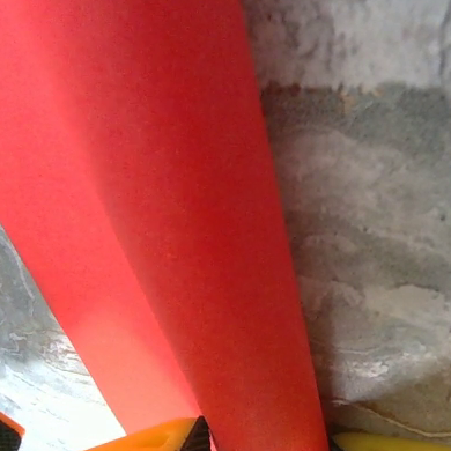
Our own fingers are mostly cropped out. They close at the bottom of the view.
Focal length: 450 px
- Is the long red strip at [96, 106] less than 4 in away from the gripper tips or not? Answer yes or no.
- yes
